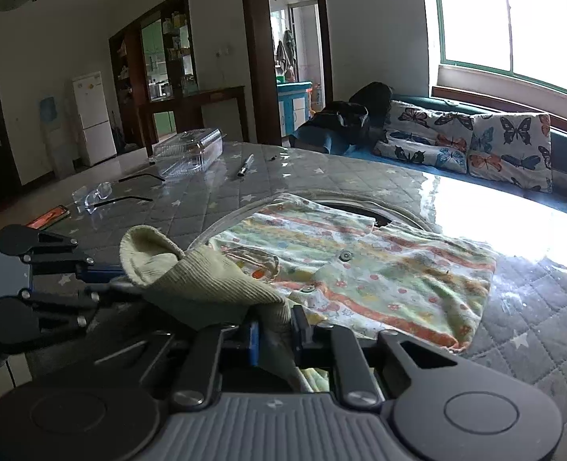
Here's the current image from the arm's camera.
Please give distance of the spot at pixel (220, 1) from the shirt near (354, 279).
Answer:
3.39 m
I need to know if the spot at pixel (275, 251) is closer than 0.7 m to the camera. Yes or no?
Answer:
yes
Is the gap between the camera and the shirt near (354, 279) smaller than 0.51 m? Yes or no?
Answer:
yes
